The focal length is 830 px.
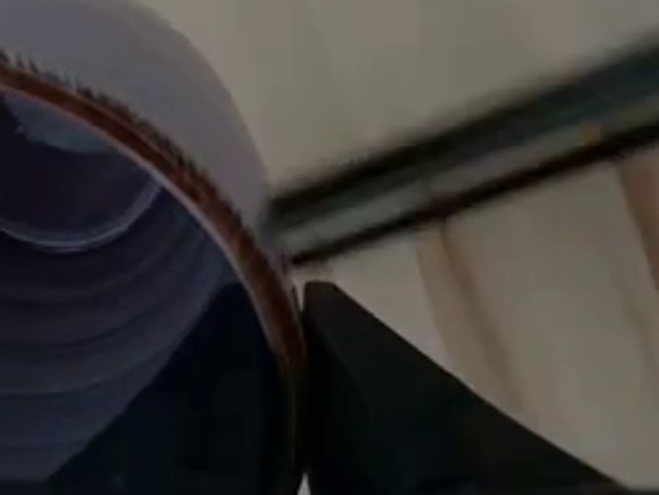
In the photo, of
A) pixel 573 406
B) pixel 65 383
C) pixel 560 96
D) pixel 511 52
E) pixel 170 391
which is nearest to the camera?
pixel 170 391

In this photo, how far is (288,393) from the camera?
9.0 centimetres

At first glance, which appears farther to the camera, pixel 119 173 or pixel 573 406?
pixel 573 406

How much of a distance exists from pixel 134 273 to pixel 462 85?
130 mm

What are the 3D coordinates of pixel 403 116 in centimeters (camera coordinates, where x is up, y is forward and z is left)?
(3.9, 24.6, -2.1)

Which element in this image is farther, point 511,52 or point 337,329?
point 511,52

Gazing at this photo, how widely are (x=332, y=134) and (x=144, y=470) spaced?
201 millimetres

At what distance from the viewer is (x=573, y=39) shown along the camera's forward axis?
0.755ft

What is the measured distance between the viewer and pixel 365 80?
25.0cm

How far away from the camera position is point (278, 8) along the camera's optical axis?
0.258 meters

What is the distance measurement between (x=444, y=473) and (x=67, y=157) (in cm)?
10.6

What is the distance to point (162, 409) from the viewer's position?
2.79 inches

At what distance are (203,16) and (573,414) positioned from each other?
0.235 m

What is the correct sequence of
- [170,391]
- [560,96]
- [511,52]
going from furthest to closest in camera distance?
[511,52] → [560,96] → [170,391]

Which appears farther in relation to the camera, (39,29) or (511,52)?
(511,52)

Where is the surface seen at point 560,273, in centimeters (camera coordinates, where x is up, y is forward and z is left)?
(-1.0, 37.8, -9.8)

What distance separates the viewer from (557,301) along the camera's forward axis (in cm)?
37.9

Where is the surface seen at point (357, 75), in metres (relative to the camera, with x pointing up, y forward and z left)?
(0.052, 0.251, -0.008)

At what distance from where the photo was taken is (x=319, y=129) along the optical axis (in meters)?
0.256

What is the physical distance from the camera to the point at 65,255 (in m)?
0.148

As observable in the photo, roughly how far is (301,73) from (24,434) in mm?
158

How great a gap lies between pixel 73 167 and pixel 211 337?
7.4 centimetres

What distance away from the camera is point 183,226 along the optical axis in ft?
0.474
